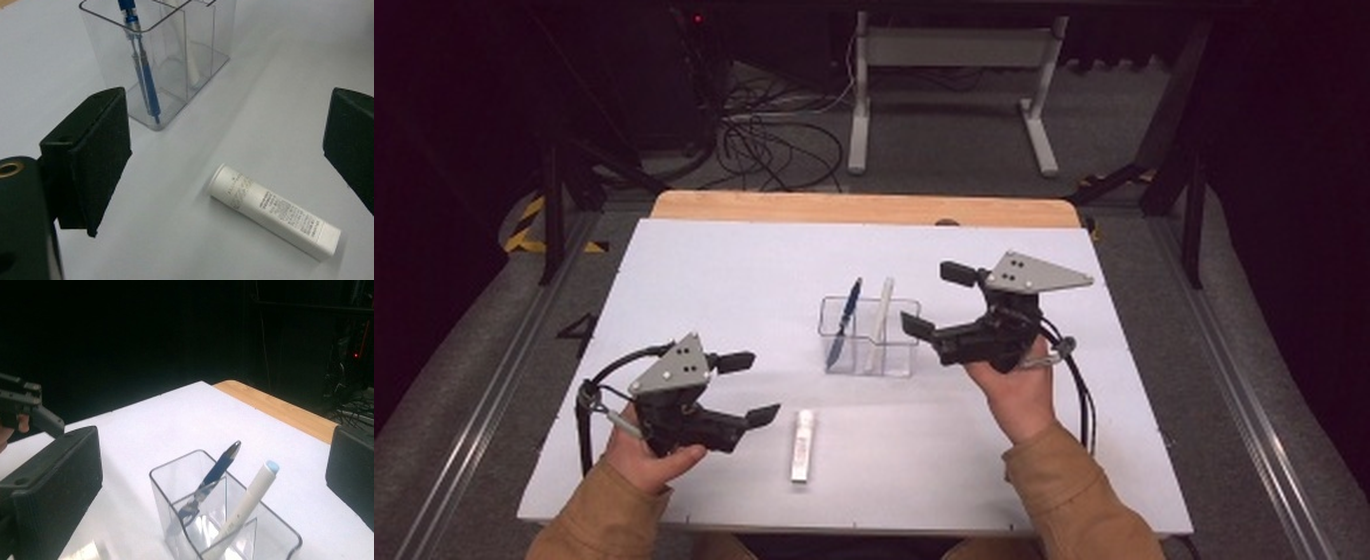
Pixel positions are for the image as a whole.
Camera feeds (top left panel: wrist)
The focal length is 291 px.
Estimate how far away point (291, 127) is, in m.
0.261
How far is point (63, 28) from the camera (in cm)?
35.4
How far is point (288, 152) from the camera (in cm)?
24.5
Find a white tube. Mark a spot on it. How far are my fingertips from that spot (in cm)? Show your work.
Where the fingertips would meet: pixel (232, 135), depth ≈ 11.2 cm
White tube: pixel (275, 212), depth ≈ 19.0 cm
Ahead = object depth - fingertip depth = 19.0 - 11.2 = 7.8 cm
Right of the fingertips ≈ 3.5 cm
Down from the fingertips ≈ 5.5 cm
Distance = sqrt(ahead^2 + right^2 + down^2) = sqrt(7.8^2 + 3.5^2 + 5.5^2) = 10.2 cm
